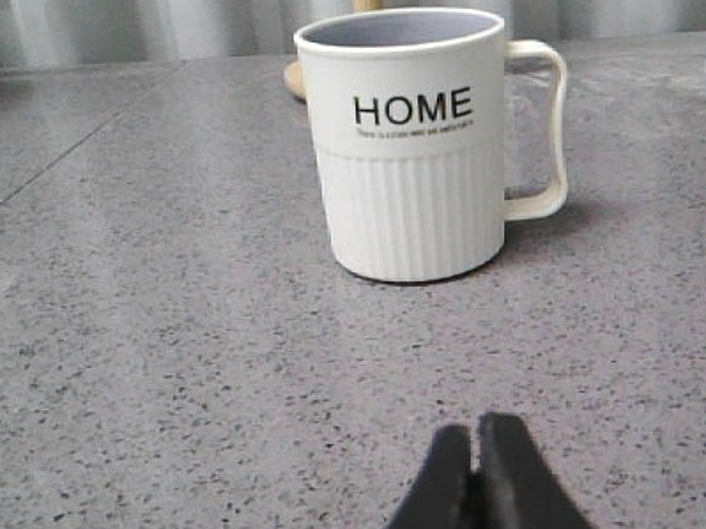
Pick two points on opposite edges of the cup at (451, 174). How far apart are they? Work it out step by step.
Actual size ≈ 11.6 cm
Opposite edges: (422, 9), (468, 269)
Size in pixels = √((468 - 422)² + (269 - 9)²) = 264 px
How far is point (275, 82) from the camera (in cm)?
66.3
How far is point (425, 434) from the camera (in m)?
0.264
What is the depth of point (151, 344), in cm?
32.1
